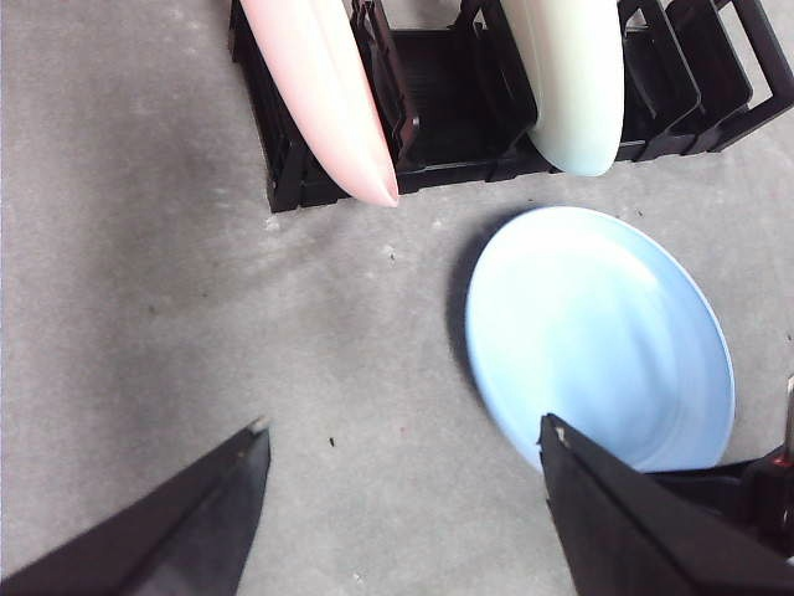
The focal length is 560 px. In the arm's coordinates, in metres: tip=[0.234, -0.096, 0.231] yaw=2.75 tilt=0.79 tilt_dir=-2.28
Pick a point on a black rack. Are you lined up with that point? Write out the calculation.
Black rack: at (450, 87)
Where the gripper would land if lowered straight down: (294, 490)
Offset right in the picture ≈ 0.090 m
Offset up in the picture ≈ 0.277 m
Picture right, in the arm's axes = (cos(yaw), sin(yaw)) = (cos(2.75), sin(2.75)) = (-0.924, 0.382)
Picture up, in the arm's axes = (-sin(yaw), cos(yaw)) = (-0.382, -0.924)
Move = offset right × picture right + offset up × picture up = 0.090 × (-0.924, 0.382) + 0.277 × (-0.382, -0.924) = (-0.189, -0.222) m
Goal = tip + move = (0.234, -0.096) + (-0.189, -0.222) = (0.045, -0.318) m
Length of the move = √((-0.189)² + (-0.222)²) = 0.292 m
Lined up (within 0.02 m)? 0.292 ≥ 0.02, so no
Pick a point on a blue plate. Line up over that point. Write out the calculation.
Blue plate: at (591, 329)
Where the gripper would land if lowered straight down: (294, 490)
Offset right in the picture ≈ 0.203 m
Offset up in the picture ≈ 0.112 m
Picture right, in the arm's axes = (cos(yaw), sin(yaw)) = (cos(2.75), sin(2.75)) = (-0.924, 0.382)
Picture up, in the arm's axes = (-sin(yaw), cos(yaw)) = (-0.382, -0.924)
Move = offset right × picture right + offset up × picture up = 0.203 × (-0.924, 0.382) + 0.112 × (-0.382, -0.924) = (-0.230, -0.026) m
Goal = tip + move = (0.234, -0.096) + (-0.230, -0.026) = (0.004, -0.122) m
Length of the move = √((-0.230)² + (-0.026)²) = 0.231 m
Lined up before the move (within 0.02 m)? 0.231 ≥ 0.02, so no
